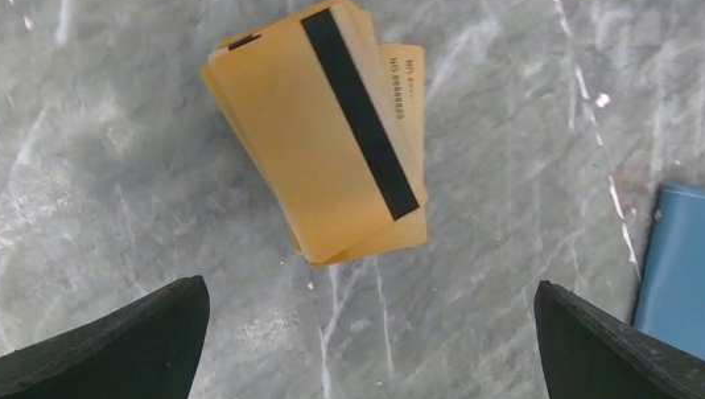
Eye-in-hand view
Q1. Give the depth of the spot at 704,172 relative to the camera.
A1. About 29.5 centimeters.

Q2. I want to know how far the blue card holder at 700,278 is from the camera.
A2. The camera is 28.5 centimeters from the blue card holder at 700,278.

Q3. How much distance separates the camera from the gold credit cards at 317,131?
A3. The depth is 22.1 centimeters.

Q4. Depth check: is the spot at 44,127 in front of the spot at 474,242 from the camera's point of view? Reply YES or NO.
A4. YES

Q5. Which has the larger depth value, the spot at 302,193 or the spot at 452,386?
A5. It would be the spot at 452,386.

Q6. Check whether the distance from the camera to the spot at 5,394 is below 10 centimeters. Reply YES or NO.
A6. YES

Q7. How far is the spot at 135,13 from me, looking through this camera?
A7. Estimated at 20.9 centimeters.

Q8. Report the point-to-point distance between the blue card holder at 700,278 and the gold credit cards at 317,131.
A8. ~21.7 centimeters

